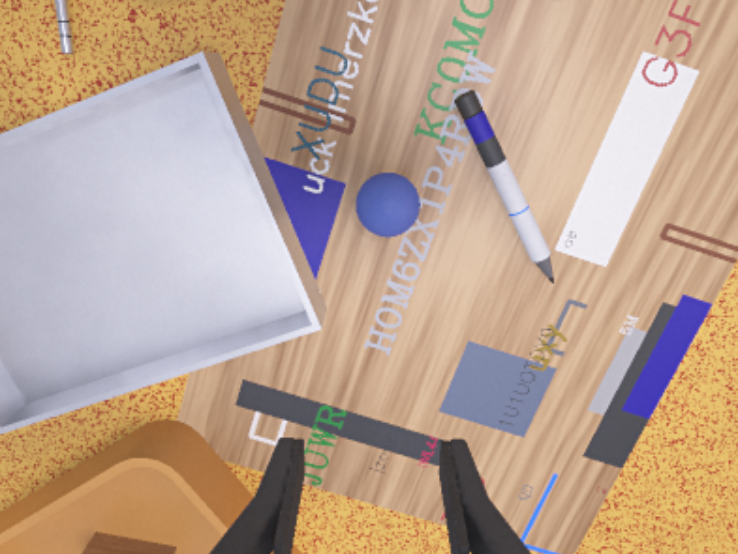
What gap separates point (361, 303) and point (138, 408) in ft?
0.580

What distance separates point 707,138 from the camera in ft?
1.124

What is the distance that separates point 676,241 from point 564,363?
104 mm

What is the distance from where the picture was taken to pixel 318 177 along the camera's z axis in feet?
1.179

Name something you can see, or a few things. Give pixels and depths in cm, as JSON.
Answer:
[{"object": "tray", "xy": [104, 246], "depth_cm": 37.7}, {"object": "marker", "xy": [504, 181], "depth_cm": 34.3}, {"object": "ball", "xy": [387, 205], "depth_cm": 32.6}]

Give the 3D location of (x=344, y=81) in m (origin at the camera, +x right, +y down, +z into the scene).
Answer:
(-0.014, -0.113, 0.340)

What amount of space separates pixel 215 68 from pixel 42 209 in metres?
0.148

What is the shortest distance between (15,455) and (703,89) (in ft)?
1.687

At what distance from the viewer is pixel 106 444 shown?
0.432 meters

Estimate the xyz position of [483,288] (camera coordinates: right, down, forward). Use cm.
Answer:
(7.3, 0.7, 37.9)

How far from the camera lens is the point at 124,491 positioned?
441 millimetres

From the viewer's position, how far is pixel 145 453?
385 mm

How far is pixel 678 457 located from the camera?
0.417m

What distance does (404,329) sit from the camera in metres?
0.391

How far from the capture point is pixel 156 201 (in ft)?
1.199
